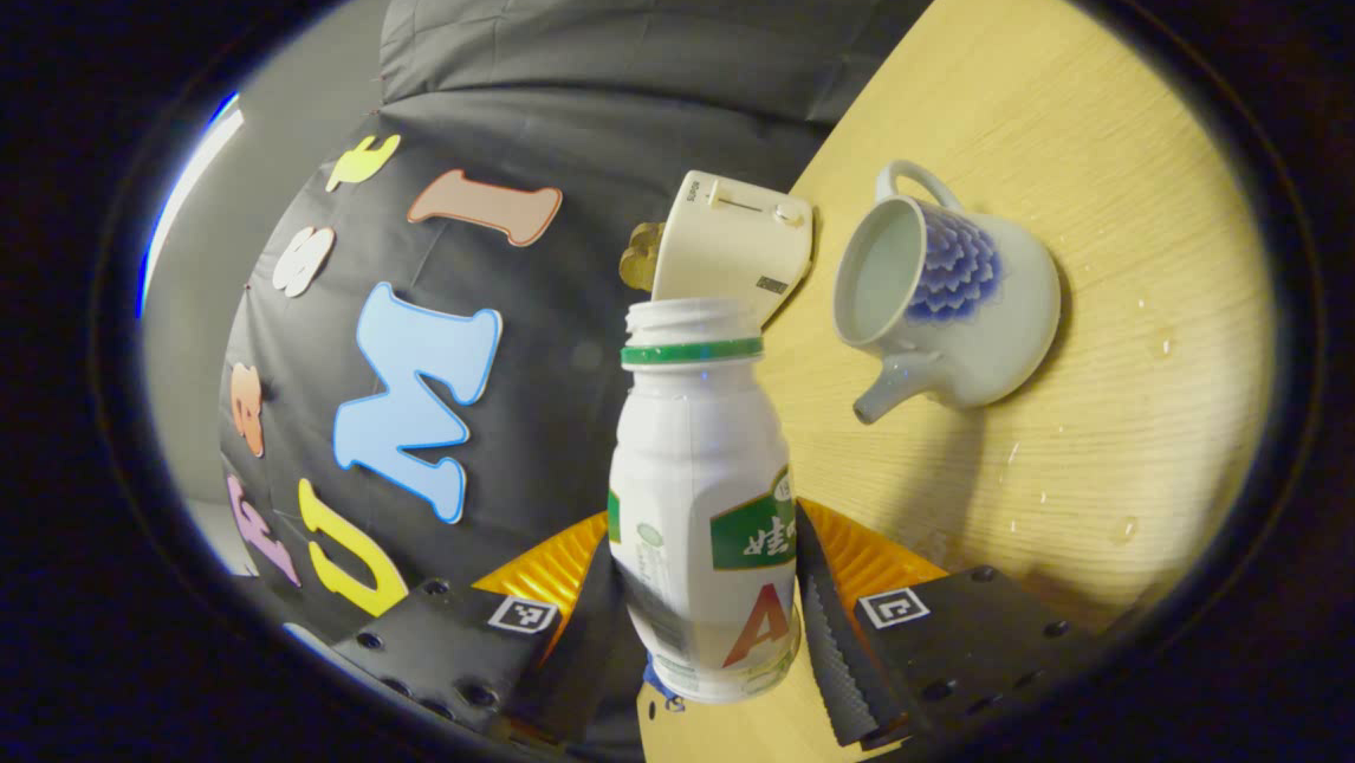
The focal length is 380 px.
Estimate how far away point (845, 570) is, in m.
0.080
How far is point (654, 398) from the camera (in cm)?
9.1
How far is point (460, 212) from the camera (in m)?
0.564
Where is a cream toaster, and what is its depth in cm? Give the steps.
Location: (730, 243)
Edge pixels: (663, 231), (809, 271)
Size in pixels = sqrt((809 - 663)^2 + (271 - 231)^2) = 151 px
Physical size ≈ 16.1 cm
Depth = focal length * physical size / size in pixels = 380 * 16.1 / 151 = 40.5 cm
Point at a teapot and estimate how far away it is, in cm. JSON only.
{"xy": [948, 296], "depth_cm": 9.6}
